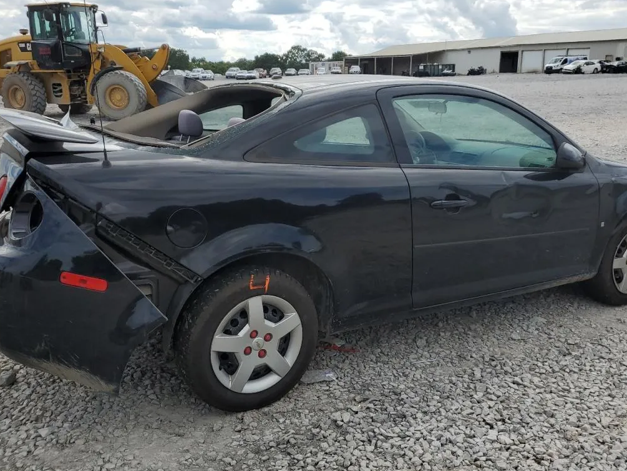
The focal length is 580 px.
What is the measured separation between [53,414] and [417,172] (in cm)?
220

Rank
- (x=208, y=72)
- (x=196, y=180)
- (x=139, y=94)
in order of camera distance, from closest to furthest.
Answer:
1. (x=196, y=180)
2. (x=139, y=94)
3. (x=208, y=72)

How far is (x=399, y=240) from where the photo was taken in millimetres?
3057

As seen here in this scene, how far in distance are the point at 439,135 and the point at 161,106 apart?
1932 millimetres

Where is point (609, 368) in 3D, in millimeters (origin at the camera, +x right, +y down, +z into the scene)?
(1669, 750, 3262)

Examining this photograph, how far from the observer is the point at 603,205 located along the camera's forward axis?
376cm

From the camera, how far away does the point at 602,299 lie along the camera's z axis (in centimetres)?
404

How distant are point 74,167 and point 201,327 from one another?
2.90 ft

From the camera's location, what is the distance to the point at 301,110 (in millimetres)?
2986

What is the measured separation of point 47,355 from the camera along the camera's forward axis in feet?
8.15

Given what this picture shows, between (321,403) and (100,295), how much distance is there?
1.23m

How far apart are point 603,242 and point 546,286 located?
533 mm

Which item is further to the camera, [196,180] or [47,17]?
[47,17]

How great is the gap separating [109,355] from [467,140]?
251 cm

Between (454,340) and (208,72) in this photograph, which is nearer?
(454,340)

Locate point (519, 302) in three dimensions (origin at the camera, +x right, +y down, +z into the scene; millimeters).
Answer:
(1486, 479, 4186)

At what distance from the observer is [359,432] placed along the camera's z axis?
273 centimetres

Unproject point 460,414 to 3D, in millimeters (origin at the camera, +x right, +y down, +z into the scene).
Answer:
(723, 878, 2854)

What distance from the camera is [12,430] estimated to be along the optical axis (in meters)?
2.72

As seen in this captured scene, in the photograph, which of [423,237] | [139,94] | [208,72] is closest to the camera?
[423,237]

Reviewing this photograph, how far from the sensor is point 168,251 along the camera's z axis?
8.36 feet

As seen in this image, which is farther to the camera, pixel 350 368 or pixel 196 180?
pixel 350 368

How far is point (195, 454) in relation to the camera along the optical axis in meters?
2.58
